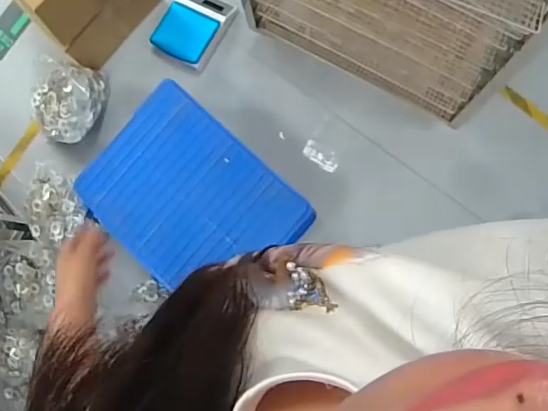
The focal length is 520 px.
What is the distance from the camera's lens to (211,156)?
1.189m

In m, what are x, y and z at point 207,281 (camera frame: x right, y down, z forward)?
(-0.042, 0.047, 0.317)

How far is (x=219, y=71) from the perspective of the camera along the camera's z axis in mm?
1414

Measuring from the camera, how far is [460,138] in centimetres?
127.6

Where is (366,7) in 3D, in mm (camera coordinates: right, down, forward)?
(198, -434, 1065)

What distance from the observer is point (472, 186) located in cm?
129.3

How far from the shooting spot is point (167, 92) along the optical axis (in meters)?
1.209

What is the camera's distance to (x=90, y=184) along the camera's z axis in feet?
4.003

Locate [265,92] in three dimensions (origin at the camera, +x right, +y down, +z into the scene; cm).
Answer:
(-2.5, -30.8, 140.2)

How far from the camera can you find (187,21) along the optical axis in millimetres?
1392

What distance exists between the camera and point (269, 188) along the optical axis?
1.186 metres

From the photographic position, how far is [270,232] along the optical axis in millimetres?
1182
